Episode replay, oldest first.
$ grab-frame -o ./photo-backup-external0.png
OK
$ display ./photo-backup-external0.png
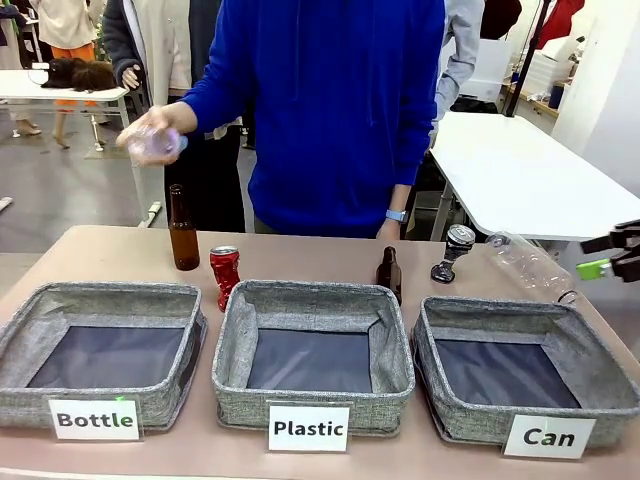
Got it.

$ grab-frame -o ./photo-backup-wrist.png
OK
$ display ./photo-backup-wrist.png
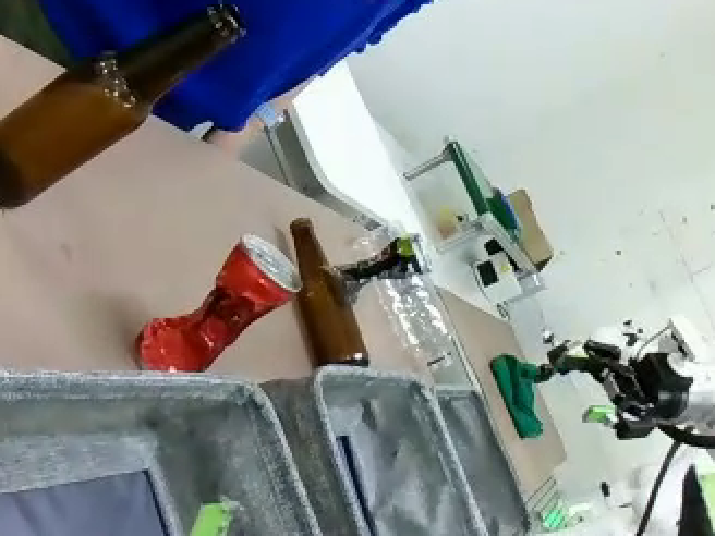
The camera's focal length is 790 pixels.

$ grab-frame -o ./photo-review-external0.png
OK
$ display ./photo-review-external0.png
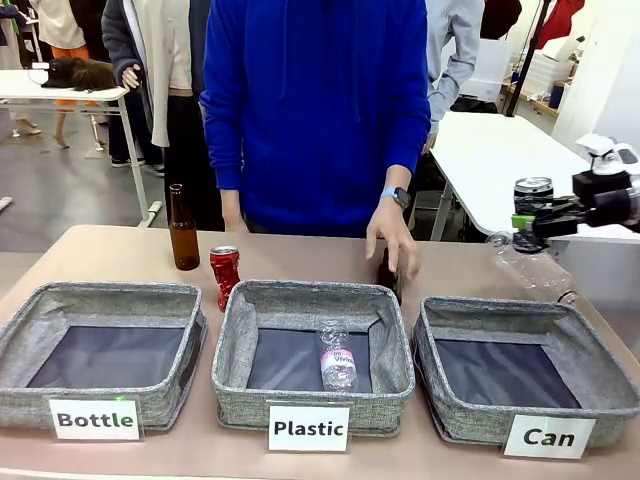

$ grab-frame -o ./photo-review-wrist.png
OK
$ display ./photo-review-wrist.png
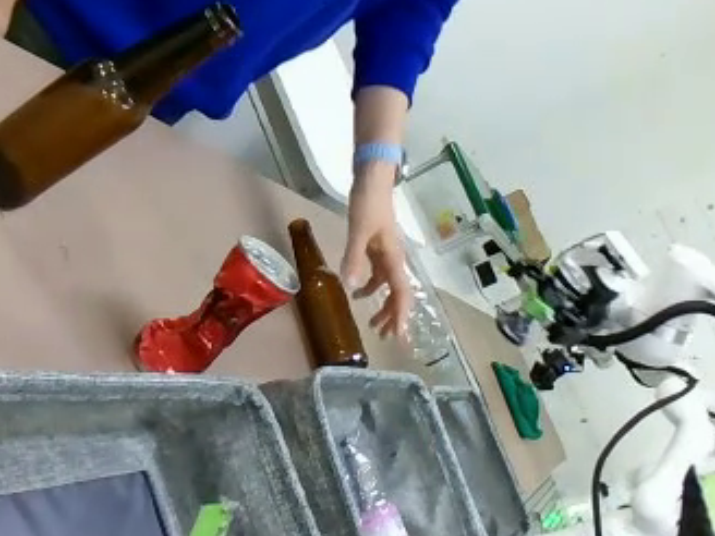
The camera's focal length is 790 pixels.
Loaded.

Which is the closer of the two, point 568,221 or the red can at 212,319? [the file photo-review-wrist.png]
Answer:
Of point 568,221 and the red can at 212,319, the camera is closer to the red can at 212,319.
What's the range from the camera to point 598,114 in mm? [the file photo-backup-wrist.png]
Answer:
Looking through the camera, point 598,114 is about 3551 millimeters away.
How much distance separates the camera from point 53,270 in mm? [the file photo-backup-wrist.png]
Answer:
Point 53,270 appears at a camera distance of 495 millimeters.
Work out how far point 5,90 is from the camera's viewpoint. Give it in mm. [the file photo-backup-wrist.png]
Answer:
In camera coordinates, point 5,90 has a depth of 529 millimeters.
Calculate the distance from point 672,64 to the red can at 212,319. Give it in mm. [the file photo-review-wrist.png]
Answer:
From point 672,64 to the red can at 212,319 it is 3507 millimeters.
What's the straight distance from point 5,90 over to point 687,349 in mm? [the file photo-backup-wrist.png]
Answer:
The segment joining point 5,90 and point 687,349 has a length of 875 millimeters.
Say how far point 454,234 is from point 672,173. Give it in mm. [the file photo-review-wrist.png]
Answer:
As the crow flies, point 454,234 to point 672,173 is 1255 millimeters.
